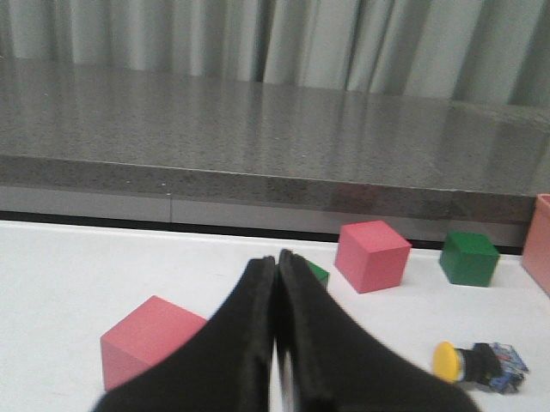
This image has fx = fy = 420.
What depth does the camera see pixel (355, 57) at? Roughly is fine.
=> The depth is 112 centimeters.
distance camera pixel (278, 70)
Roughly is fine.
=> Roughly 113 centimeters from the viewpoint.
So which is further, pixel (465, 370) or pixel (257, 187)?
=> Farther: pixel (257, 187)
Pixel (476, 313) closer than pixel (331, 376)? Return a boolean.
=> false
Need depth of pixel (507, 322) from the camera. Roughly is fine.
=> 48 centimeters.
